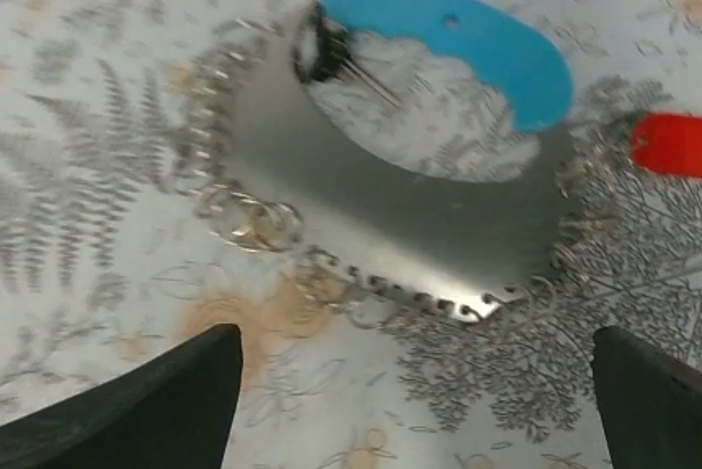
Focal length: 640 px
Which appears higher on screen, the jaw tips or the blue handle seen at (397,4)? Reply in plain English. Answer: In the image, the blue handle seen at (397,4) appears higher than the jaw tips.
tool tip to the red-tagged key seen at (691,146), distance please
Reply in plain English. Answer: Straight-line range from the fingertips to the red-tagged key seen at (691,146): 14.1 cm.
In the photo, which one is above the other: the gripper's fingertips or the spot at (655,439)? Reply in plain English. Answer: The gripper's fingertips appear above the spot at (655,439) in the photo.
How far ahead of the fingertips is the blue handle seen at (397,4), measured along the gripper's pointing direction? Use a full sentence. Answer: Looking down the gripper's axis, the fingertips are behind the blue handle seen at (397,4) by 17.0 cm.
